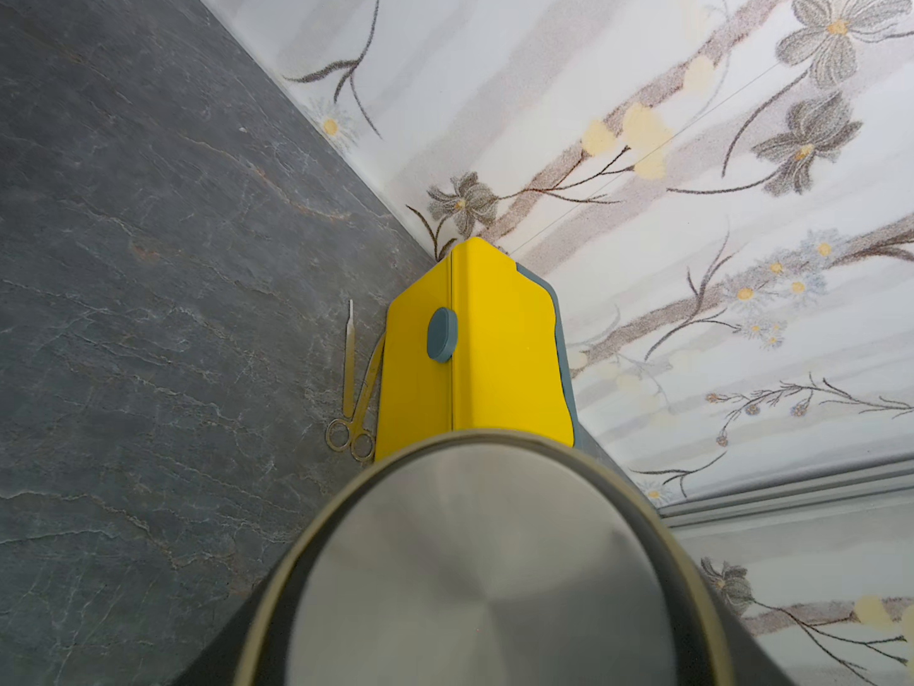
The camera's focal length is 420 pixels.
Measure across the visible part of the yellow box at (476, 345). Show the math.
Actual size ~ 18.5 cm
Opposite edges: (385, 352), (562, 339)
Size in the image = sqrt((562 - 385)**2 + (352 - 339)**2) = 177 px
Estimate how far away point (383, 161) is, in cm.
56.2
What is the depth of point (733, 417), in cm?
67.4
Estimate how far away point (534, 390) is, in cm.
38.7
